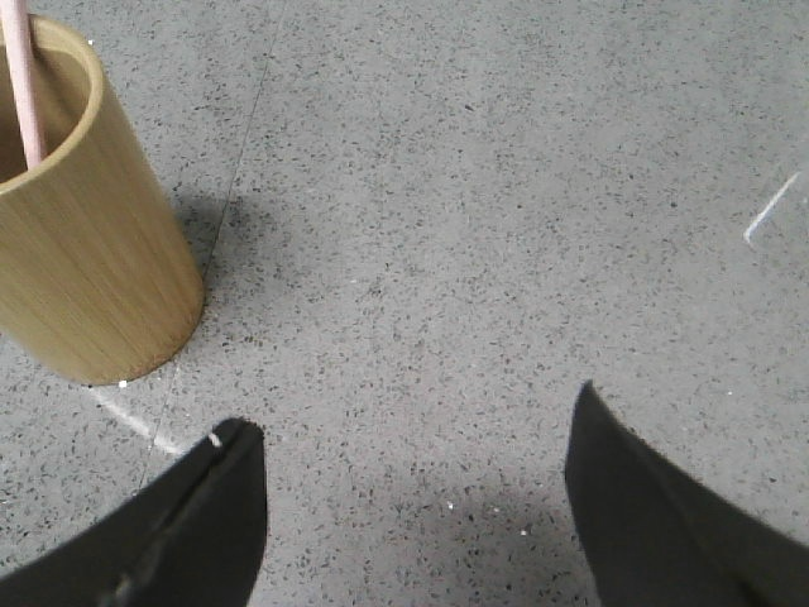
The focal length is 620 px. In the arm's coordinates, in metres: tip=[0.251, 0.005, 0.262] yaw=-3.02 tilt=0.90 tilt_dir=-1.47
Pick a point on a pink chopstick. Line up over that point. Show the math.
Pink chopstick: pixel (20, 85)
Going straight down, the gripper lands at: (409, 569)
Error right in the picture: about -0.127 m
Error up in the picture: about 0.134 m
Picture right, in the arm's axes = (cos(yaw), sin(yaw)) = (cos(-3.02), sin(-3.02)) = (-0.993, -0.121)
Picture up, in the arm's axes = (-sin(yaw), cos(yaw)) = (0.121, -0.993)
Move = error right * picture right + error up * picture up = -0.127 * (-0.993, -0.121) + 0.134 * (0.121, -0.993) = (0.142, -0.118) m
Target = tip + move = (0.251, 0.005) + (0.142, -0.118) = (0.393, -0.113) m
Distance to move = sqrt(0.142^2 + (-0.118)^2) = 0.185 m
Lined up already (within 0.02 m)? 0.185 >= 0.02, so no
